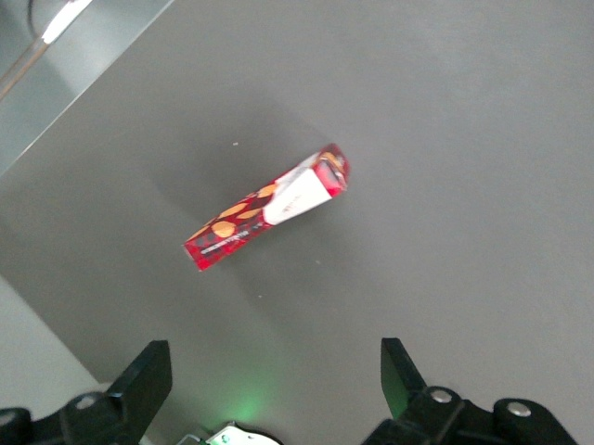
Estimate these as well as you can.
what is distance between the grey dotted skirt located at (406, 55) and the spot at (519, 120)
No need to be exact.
No grey dotted skirt in view, so I can't say.
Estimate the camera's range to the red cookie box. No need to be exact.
40 cm
